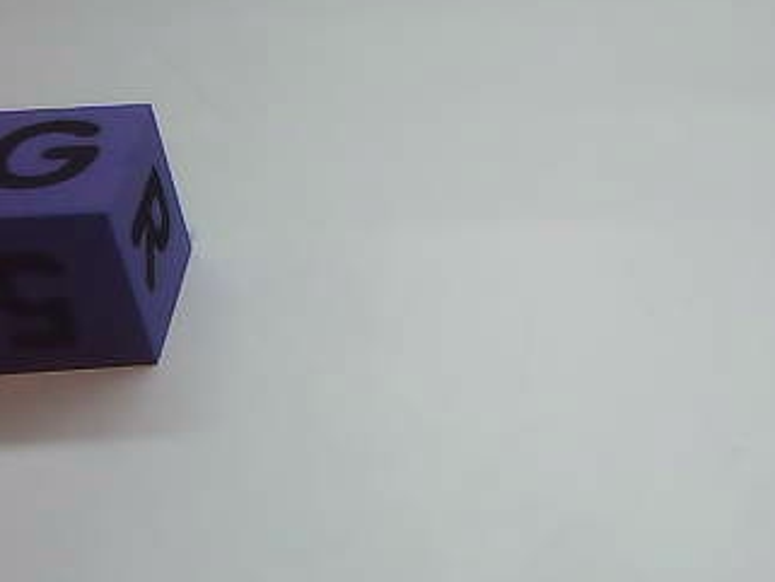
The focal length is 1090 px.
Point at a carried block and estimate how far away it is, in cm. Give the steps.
Position in the image: (42, 235)
Opposite edges: (34, 112), (50, 367)
Apparent size = √((50 − 34)² + (367 − 112)²) = 256 px
True size ≈ 6.8 cm
Distance from the camera = focal length × true size / apparent size = 1090 × 6.8 / 256 = 29.0 cm
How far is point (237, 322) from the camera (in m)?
0.306
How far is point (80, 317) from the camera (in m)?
0.281
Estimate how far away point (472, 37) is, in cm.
43.6
